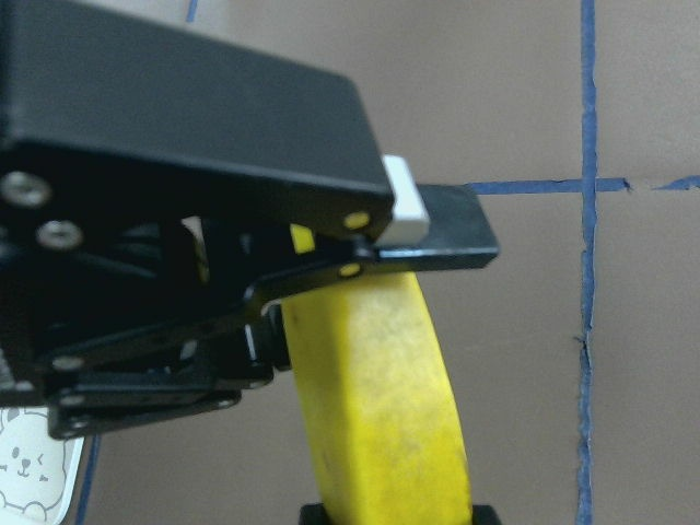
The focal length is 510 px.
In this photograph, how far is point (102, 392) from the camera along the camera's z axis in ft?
0.414

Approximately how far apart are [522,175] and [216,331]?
317 millimetres

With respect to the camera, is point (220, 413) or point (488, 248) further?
point (220, 413)

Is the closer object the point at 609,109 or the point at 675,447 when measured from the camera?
the point at 675,447

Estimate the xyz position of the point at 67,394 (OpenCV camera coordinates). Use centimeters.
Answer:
(-6.8, 3.2, 12.1)

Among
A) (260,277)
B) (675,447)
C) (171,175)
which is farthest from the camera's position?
(675,447)

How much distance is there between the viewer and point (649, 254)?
13.05 inches

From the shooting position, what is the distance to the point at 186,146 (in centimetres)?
7.2

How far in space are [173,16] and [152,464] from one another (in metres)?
0.465

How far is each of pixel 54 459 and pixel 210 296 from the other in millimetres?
460

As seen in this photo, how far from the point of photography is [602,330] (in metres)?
0.330

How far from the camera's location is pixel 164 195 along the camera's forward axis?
0.074 metres

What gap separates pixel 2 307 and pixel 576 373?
1.061ft

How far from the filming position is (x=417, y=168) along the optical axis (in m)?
0.407

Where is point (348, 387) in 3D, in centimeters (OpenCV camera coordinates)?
(-0.1, 2.9, 11.5)

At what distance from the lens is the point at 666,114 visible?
350mm

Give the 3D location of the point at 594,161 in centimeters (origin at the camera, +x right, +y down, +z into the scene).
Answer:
(17.3, -7.1, 35.9)

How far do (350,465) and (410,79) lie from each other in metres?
0.379

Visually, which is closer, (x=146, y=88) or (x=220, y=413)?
(x=146, y=88)

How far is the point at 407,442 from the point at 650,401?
0.867 ft

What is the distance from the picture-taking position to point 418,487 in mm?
114

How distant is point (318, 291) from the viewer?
123 mm

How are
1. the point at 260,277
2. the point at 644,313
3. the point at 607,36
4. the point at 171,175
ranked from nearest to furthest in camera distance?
the point at 171,175 < the point at 260,277 < the point at 644,313 < the point at 607,36
